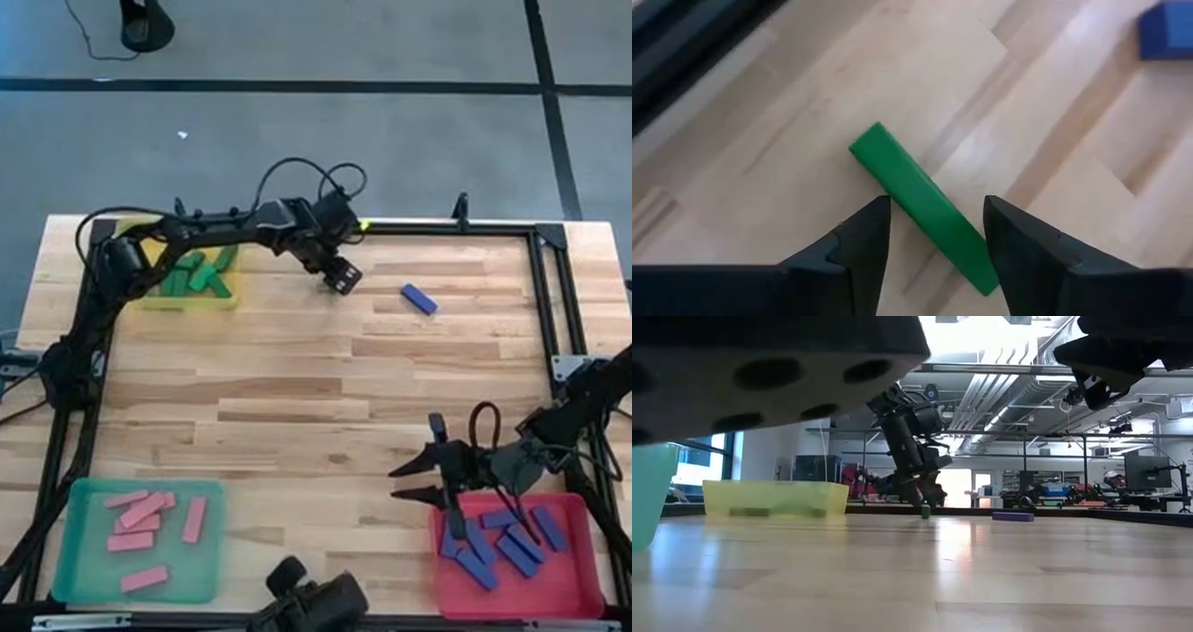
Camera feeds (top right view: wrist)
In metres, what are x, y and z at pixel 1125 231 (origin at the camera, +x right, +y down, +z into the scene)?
(0.104, 0.035, 0.139)

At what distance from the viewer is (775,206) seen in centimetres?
11.5

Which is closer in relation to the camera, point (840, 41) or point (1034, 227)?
point (1034, 227)

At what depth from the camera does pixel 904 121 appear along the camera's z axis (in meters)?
0.124

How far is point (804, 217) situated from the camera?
0.116 metres

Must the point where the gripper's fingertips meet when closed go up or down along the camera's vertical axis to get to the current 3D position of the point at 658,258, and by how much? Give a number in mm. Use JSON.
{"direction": "down", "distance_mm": 19}

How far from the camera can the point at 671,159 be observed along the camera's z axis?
0.360ft

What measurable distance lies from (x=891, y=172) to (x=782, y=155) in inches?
1.83

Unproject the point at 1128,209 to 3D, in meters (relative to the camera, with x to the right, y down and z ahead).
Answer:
(0.106, 0.024, 0.139)

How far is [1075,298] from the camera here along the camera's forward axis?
0.187 ft

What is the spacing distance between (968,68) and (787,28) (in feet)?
0.260

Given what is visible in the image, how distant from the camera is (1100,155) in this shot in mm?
138

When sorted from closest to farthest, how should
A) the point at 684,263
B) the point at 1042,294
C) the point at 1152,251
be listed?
the point at 1042,294, the point at 684,263, the point at 1152,251

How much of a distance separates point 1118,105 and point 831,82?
13.8 centimetres

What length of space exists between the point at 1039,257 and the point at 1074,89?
10.1 centimetres

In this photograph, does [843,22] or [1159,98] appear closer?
[843,22]

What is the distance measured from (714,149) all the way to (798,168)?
0.109ft

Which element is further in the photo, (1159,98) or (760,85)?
(1159,98)

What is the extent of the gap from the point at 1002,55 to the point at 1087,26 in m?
0.049

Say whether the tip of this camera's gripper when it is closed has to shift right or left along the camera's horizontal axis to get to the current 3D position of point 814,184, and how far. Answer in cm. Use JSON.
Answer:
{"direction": "left", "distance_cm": 5.2}

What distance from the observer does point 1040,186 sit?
132mm

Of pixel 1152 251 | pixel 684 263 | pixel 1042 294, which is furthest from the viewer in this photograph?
pixel 1152 251

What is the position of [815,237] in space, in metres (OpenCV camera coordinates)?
(-0.041, 0.032, 0.117)

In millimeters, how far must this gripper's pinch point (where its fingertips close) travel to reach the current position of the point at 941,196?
5

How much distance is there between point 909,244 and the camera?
12.3cm

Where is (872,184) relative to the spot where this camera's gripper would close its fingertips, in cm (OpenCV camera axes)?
(-2.8, -0.9, 1.1)

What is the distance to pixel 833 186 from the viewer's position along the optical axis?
0.119 meters
